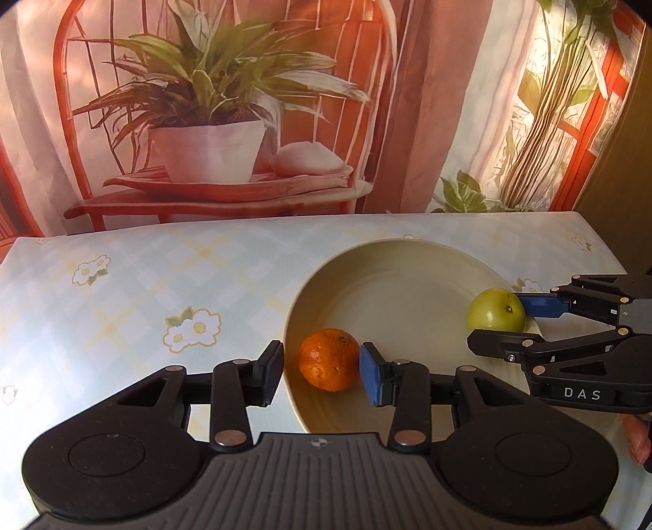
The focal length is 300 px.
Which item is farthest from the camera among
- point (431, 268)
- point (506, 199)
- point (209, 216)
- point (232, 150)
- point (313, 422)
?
point (506, 199)

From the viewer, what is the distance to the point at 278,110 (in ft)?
0.991

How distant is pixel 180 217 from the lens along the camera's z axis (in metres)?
0.396

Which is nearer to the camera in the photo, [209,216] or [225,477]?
[225,477]

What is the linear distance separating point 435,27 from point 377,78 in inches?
3.94

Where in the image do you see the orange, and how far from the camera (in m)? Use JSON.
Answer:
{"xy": [329, 360], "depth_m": 0.157}

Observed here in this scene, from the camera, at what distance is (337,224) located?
0.302 metres

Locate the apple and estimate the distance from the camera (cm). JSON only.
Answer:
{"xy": [496, 310], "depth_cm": 18.4}

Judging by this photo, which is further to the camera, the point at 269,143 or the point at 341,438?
the point at 269,143

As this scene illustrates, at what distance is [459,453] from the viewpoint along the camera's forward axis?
51 mm

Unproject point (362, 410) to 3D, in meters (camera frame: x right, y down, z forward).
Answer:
(0.027, 0.083, 0.173)

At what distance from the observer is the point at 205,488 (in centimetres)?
4.3

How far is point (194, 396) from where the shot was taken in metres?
0.090

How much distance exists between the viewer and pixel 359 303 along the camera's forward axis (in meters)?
0.224

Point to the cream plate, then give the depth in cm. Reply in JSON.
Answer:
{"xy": [391, 269], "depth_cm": 24.1}

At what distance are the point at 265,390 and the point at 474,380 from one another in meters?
0.073

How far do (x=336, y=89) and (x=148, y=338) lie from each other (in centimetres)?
30.7

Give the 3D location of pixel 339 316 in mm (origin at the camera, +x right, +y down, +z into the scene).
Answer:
(14, 29, 214)

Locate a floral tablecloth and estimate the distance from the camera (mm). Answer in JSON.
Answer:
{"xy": [135, 294], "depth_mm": 222}

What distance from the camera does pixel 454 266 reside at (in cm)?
23.7

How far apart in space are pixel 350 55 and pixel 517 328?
0.995 feet
